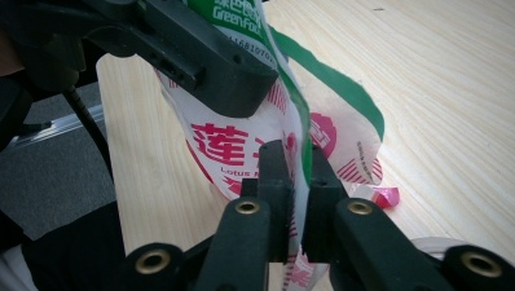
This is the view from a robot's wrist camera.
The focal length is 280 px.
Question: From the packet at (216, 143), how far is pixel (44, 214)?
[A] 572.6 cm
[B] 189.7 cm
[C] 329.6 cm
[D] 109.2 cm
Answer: D

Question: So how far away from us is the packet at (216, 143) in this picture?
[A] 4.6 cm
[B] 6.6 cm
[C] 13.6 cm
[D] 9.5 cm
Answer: C

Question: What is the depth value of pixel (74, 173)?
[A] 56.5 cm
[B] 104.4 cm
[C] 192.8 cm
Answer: B

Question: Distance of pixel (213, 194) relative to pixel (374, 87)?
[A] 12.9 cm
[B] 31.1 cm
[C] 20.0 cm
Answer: C

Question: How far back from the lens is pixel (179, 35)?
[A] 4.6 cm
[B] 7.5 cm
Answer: B

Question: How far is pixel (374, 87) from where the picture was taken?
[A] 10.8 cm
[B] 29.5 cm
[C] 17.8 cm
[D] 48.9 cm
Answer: B

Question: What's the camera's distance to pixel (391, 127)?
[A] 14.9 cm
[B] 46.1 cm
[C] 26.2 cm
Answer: C

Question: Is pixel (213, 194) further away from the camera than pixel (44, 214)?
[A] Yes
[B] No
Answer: B

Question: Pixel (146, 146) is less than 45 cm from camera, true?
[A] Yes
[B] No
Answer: A

